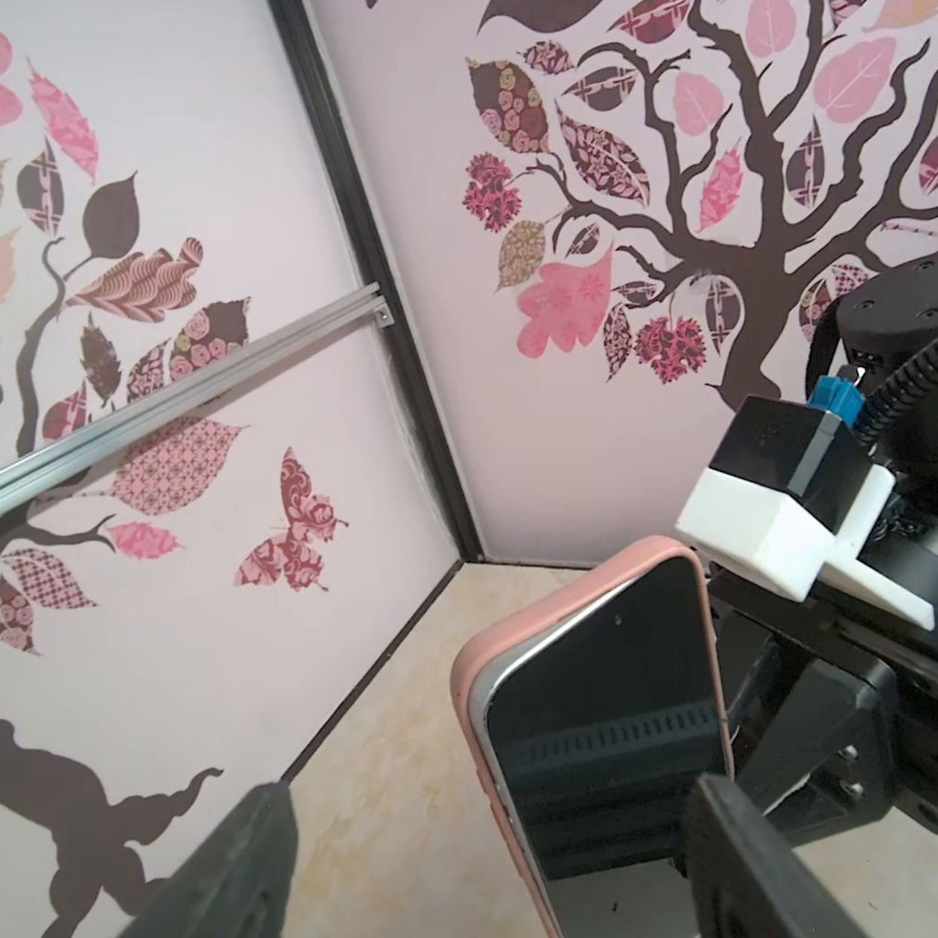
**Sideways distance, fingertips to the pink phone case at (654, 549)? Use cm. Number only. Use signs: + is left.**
-4.5

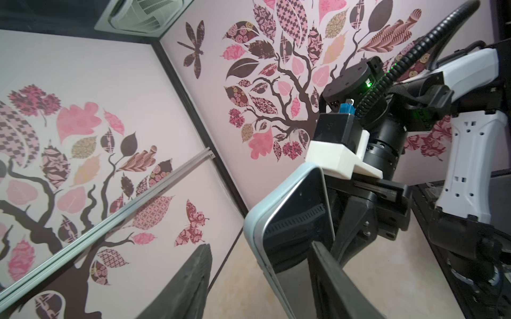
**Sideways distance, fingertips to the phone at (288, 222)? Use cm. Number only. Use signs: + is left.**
-2.1

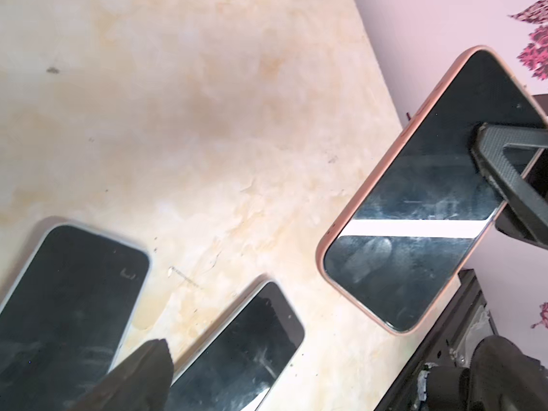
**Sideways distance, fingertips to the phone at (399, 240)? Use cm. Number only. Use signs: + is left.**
-4.4

